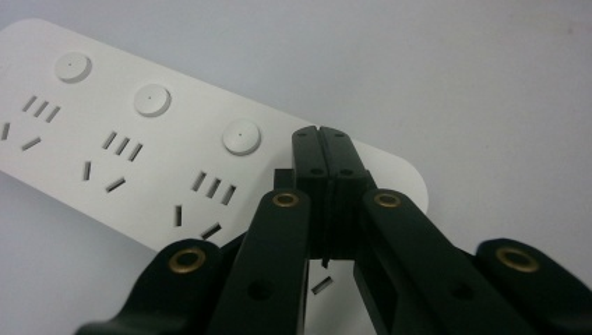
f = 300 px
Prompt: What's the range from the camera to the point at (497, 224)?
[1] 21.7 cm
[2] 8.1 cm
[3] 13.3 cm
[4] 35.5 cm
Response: [3] 13.3 cm

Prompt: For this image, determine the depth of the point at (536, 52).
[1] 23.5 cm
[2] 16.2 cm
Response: [2] 16.2 cm

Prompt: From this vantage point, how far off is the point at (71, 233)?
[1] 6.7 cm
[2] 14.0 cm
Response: [2] 14.0 cm

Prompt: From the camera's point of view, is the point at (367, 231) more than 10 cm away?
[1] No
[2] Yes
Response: [1] No

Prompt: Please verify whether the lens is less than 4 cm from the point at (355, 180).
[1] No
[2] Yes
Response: [1] No

